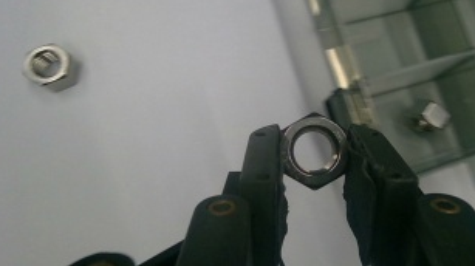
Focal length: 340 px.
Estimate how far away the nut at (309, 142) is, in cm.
10.0
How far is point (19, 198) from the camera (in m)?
0.171
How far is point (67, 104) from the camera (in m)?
0.181
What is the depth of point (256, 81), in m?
0.198
